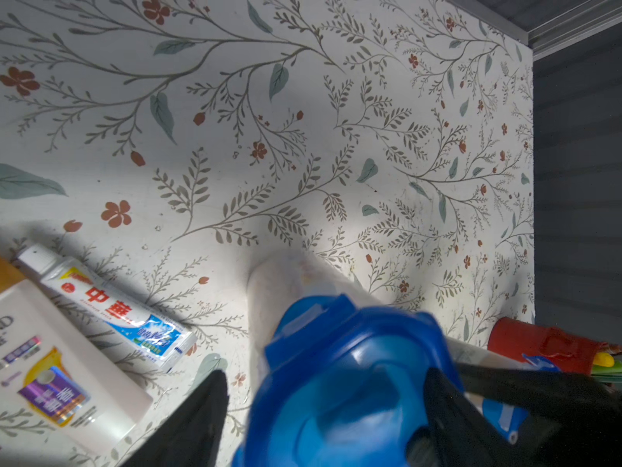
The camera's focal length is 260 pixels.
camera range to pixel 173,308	19.4 cm.
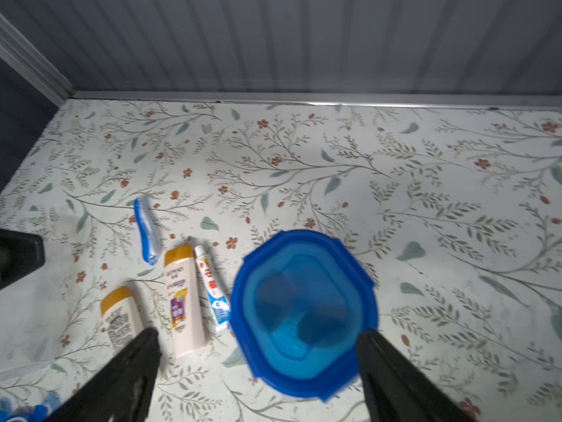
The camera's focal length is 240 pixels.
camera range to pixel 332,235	31.0 cm.
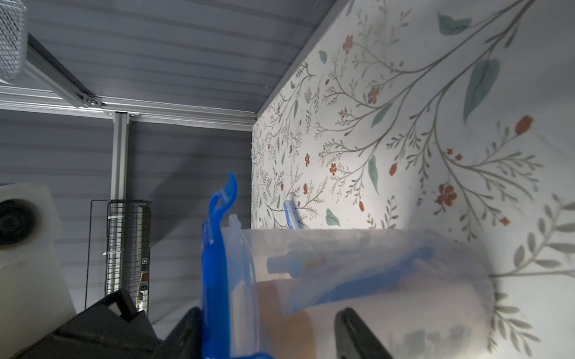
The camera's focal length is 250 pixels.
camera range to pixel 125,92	60.6 cm.
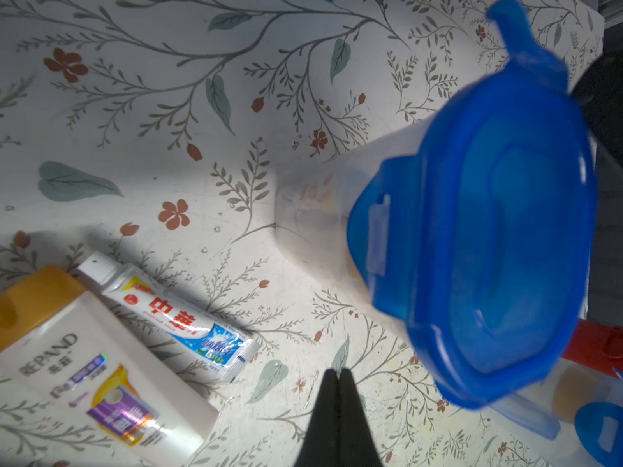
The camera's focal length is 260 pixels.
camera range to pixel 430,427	27.2 cm.
